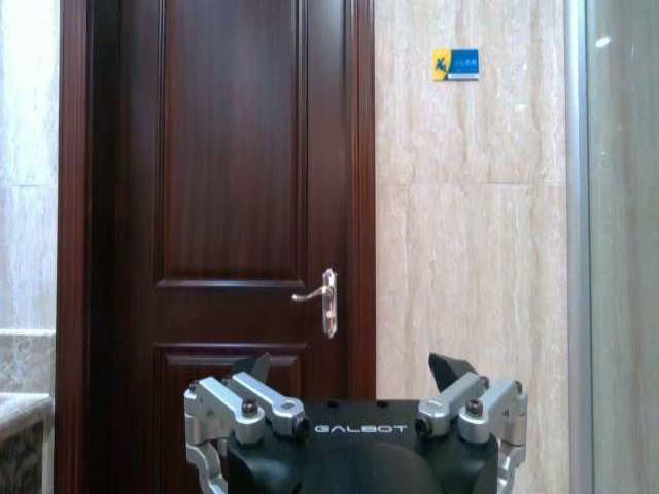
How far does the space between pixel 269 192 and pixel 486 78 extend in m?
0.65

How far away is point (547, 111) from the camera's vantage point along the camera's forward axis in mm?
889

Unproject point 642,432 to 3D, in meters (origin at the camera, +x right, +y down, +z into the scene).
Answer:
(0.741, 0.325, 0.797)

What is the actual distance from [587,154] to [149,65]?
1246mm

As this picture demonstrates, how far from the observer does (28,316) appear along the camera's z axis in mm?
901

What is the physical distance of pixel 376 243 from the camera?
2.900ft

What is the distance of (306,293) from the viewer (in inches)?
38.61

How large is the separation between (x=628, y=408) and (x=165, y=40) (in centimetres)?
147.0

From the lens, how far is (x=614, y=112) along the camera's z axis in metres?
0.85

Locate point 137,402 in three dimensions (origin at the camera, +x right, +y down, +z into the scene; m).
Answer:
(-0.580, 0.334, 0.980)

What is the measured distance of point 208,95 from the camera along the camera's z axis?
101.0 centimetres

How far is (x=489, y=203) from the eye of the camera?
881 mm

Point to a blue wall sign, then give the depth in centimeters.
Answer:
(455,63), 90.1 centimeters

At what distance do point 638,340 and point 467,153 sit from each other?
537 mm

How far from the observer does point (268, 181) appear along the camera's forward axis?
1.00 m
